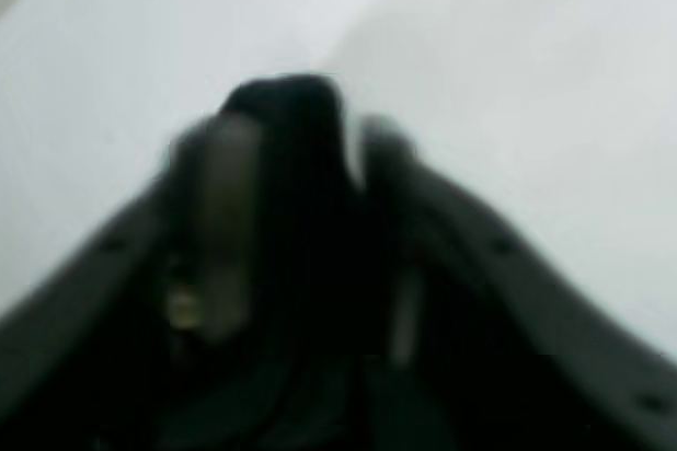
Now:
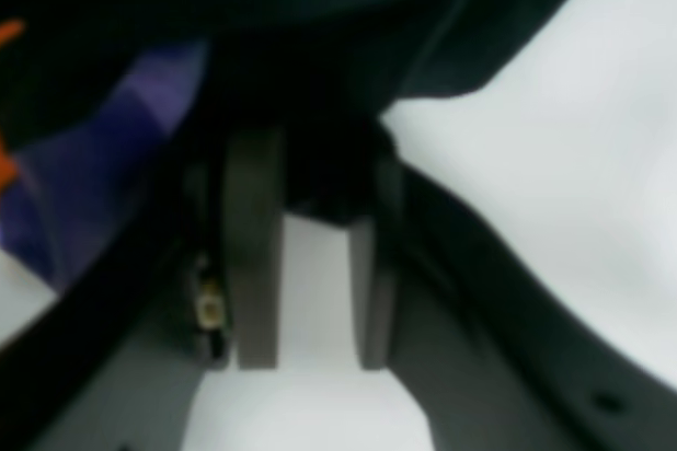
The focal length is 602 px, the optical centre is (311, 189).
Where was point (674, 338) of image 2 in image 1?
out of view
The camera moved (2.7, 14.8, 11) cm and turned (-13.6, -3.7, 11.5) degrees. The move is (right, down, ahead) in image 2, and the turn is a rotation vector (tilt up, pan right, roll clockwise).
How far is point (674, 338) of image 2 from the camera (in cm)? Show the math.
Same point in image 1: out of view, so can't triangulate
Depth ≈ 13.5 cm
